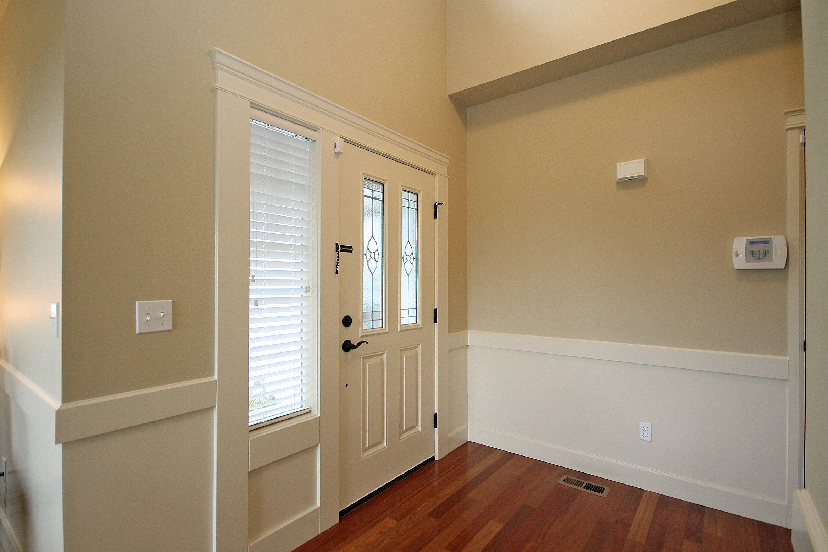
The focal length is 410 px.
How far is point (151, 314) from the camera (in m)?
1.571
